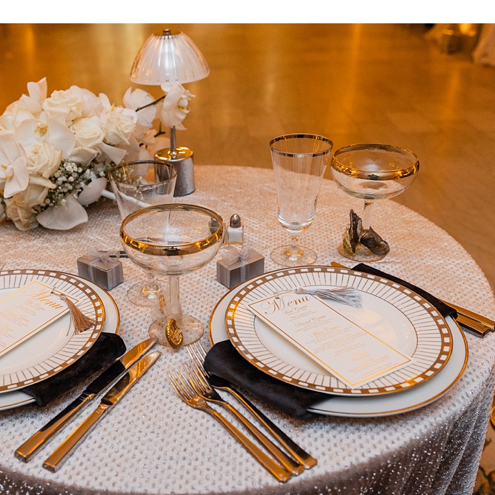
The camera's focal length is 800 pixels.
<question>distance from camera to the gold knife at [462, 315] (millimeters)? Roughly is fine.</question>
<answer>1056</answer>
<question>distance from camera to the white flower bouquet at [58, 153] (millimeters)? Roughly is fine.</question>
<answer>1259</answer>
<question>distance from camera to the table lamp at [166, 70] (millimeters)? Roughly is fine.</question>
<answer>1394</answer>
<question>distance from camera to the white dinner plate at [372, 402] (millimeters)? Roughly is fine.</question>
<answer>898</answer>
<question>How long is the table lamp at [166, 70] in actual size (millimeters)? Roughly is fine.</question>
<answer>292</answer>
